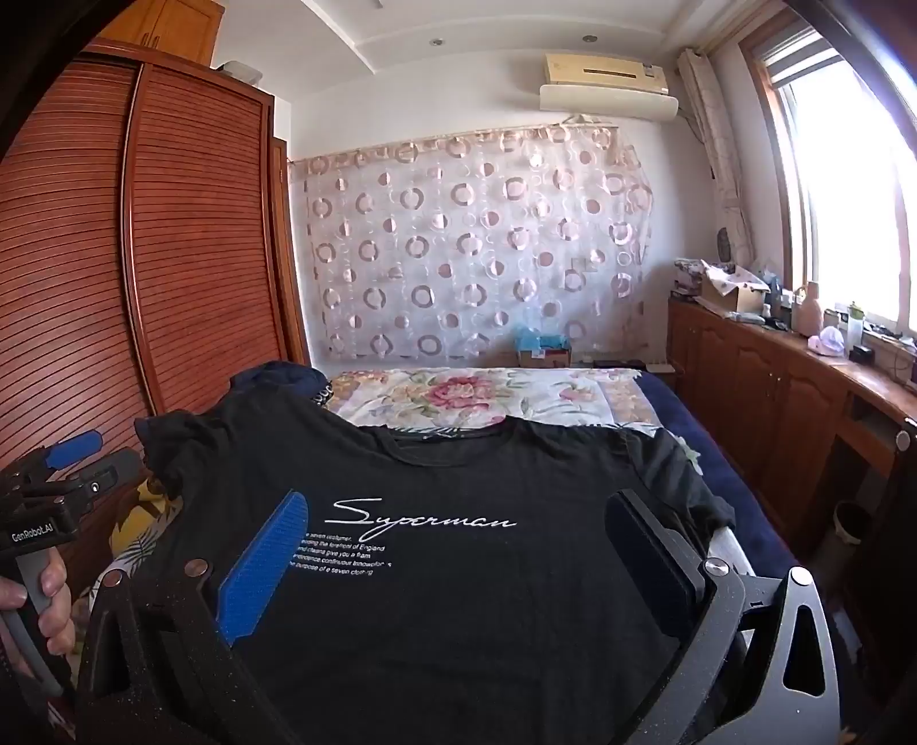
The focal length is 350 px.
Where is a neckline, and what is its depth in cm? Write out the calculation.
Location: (504, 430)
Edges: (383, 449), (513, 438)
Size in pixels = √((513 − 383)² + (449 − 438)²) = 130 px
True size ≈ 17.5 cm
Distance from the camera = focal length × true size / size in pixels = 350 × 17.5 / 130 = 47.1 cm
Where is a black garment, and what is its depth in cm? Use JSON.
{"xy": [504, 624], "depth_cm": 21.3}
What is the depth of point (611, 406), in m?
1.147
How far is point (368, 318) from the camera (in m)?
2.236
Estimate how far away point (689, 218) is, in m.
1.707
